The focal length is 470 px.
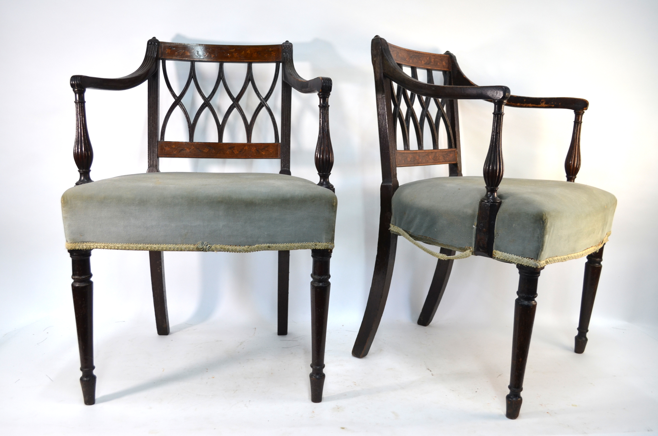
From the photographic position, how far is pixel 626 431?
1.15 meters

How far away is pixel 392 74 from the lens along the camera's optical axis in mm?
1355

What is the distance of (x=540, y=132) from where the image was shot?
1894 mm

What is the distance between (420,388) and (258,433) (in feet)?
1.59

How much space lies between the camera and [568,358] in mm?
1568

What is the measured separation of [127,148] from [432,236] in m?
1.22

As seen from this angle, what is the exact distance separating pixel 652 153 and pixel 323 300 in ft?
5.08

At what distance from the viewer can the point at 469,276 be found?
1964 mm

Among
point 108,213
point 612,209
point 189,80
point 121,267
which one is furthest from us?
point 121,267

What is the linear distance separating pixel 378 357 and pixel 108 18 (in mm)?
1539

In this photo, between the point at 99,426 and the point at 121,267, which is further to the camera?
the point at 121,267

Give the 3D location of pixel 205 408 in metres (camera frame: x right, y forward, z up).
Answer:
(-0.32, 1.23, -0.49)

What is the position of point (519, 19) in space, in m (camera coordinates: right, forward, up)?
(0.74, 1.83, 0.77)

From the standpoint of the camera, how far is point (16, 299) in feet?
5.98

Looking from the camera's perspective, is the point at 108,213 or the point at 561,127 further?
the point at 561,127

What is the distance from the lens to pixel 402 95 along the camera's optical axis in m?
1.65

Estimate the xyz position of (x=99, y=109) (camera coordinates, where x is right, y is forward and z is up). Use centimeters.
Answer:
(-86, 177, 41)

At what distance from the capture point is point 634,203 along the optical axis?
6.28 ft

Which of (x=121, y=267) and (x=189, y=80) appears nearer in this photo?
(x=189, y=80)

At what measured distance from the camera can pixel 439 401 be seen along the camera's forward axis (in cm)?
128

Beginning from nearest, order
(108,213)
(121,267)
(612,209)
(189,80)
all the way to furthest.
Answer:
(108,213)
(612,209)
(189,80)
(121,267)

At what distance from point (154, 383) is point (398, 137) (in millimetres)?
1211

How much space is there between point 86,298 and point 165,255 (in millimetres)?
725
